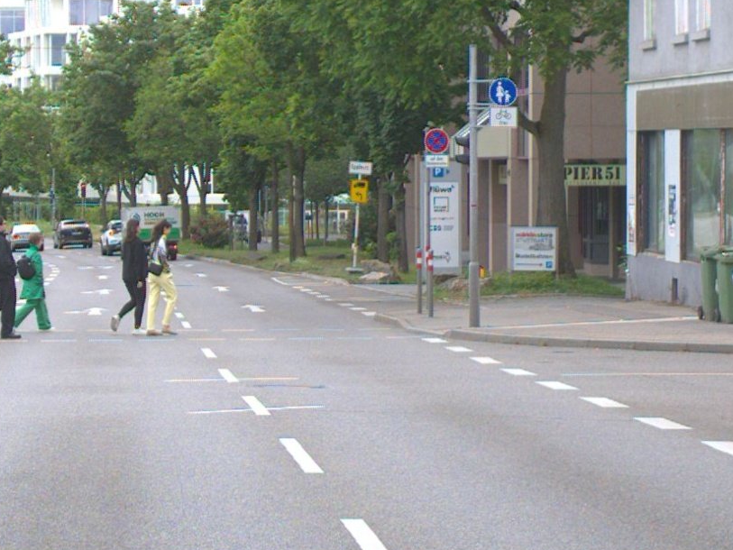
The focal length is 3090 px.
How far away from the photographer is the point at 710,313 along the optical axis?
1852 inches

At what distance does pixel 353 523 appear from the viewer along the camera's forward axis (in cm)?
1612

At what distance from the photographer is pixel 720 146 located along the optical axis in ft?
166

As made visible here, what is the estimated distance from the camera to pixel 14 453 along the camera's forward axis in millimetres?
20476

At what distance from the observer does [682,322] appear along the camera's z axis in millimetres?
44408

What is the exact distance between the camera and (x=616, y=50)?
200ft

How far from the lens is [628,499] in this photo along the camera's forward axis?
58.9 feet
